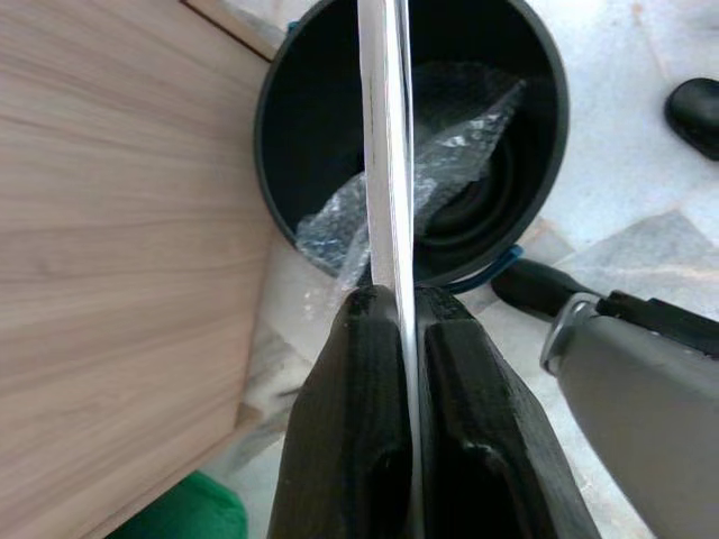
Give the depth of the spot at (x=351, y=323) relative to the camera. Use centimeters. 7.3 cm
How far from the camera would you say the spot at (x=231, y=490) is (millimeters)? 840 mm
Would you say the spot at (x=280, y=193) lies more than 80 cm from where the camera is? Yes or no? No
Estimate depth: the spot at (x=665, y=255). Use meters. 0.582 m
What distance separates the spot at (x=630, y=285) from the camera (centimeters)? 59.5 cm
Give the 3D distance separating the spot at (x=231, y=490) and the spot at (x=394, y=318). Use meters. 0.895 m
